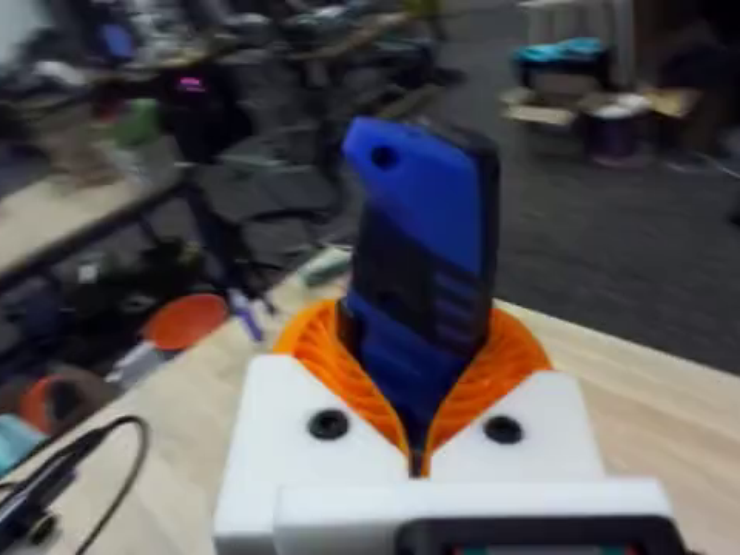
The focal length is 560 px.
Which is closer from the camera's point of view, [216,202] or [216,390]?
[216,390]

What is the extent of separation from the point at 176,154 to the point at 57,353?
0.962 meters

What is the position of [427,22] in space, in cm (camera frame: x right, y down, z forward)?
(50.6, -223.4, 487.4)

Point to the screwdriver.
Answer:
[420,278]

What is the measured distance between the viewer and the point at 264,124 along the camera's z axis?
3912 mm

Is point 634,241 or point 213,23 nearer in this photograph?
point 634,241

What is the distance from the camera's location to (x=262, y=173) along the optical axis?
3508mm

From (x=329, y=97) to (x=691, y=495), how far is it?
370.7 centimetres

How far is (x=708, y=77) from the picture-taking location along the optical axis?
286.8cm

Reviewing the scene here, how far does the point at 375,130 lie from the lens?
15.5 cm

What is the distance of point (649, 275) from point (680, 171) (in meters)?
0.937

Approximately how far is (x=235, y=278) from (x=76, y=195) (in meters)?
0.735

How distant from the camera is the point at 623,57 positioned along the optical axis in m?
3.282

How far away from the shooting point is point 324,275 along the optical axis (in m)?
1.101

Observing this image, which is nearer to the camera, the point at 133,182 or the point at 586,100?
the point at 133,182

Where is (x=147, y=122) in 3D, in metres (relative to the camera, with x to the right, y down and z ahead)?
(-0.817, -0.572, 2.119)

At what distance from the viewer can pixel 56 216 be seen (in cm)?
219.8

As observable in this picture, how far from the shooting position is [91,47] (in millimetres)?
5279
